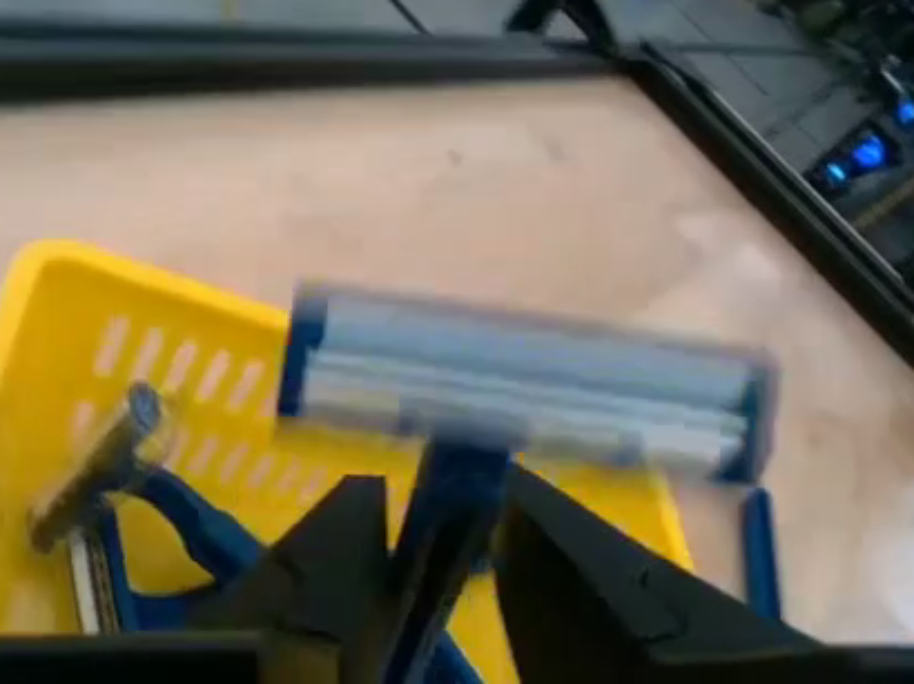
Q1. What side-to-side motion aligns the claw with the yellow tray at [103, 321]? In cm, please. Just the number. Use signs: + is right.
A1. -5.7

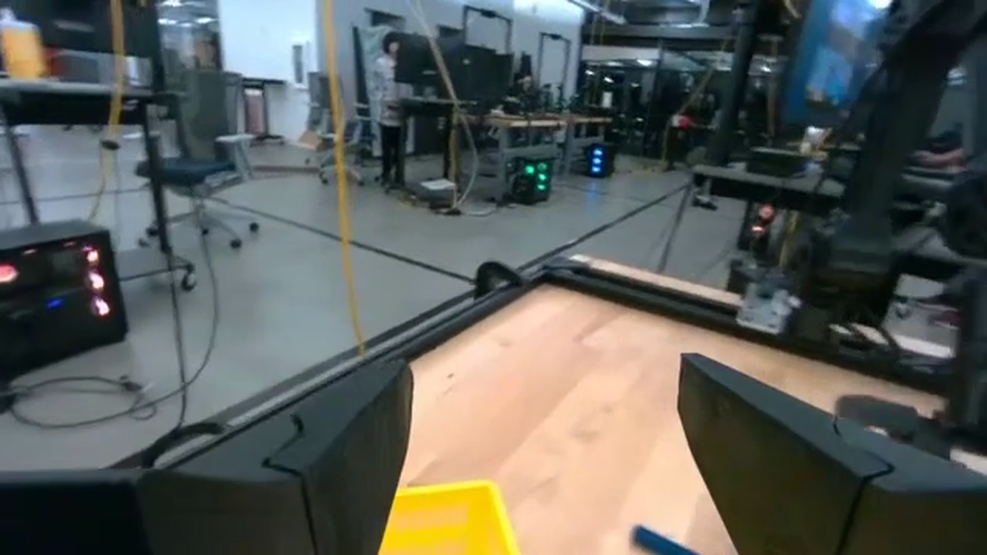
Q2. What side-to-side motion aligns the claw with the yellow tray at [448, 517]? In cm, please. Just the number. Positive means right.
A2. -4.0

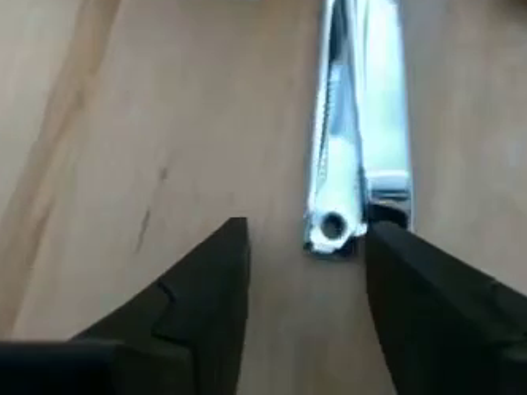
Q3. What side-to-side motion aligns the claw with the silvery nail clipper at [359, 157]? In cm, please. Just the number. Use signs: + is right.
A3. +1.2

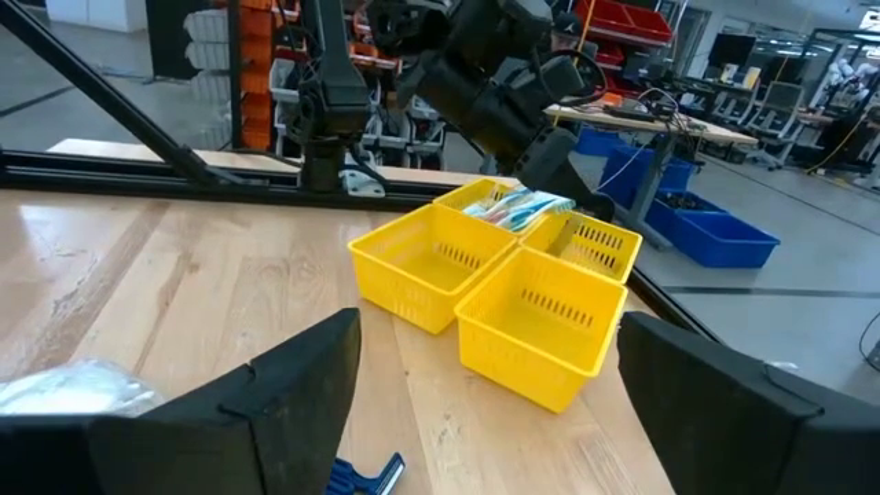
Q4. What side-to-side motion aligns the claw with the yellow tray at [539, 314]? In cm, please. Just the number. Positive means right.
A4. +8.9

